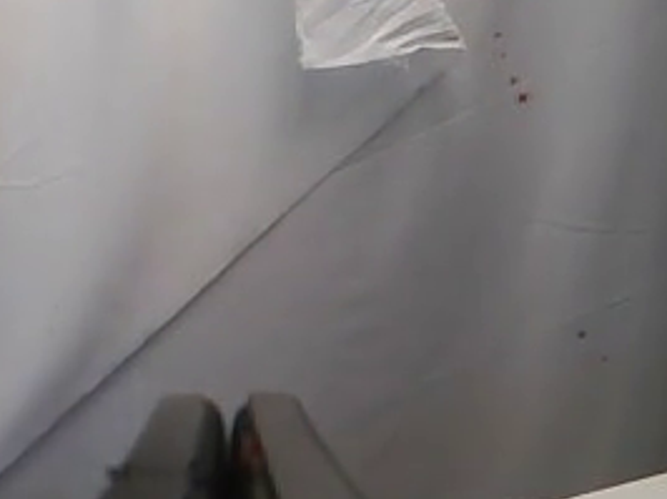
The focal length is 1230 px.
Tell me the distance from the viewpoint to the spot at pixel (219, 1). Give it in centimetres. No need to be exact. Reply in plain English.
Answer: The spot at pixel (219, 1) is at a depth of 131cm.
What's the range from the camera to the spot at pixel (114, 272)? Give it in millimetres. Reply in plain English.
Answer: The spot at pixel (114, 272) appears at a camera distance of 1325mm.
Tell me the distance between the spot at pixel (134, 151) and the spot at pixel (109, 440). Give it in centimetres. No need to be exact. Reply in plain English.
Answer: The distance of the spot at pixel (134, 151) from the spot at pixel (109, 440) is about 32cm.
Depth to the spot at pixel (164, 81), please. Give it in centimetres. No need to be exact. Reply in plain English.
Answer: The camera sees the spot at pixel (164, 81) at a depth of 131cm.
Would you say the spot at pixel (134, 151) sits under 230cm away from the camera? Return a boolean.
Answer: True
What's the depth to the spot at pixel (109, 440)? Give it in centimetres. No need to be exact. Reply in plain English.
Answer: The range from the camera to the spot at pixel (109, 440) is 135cm.
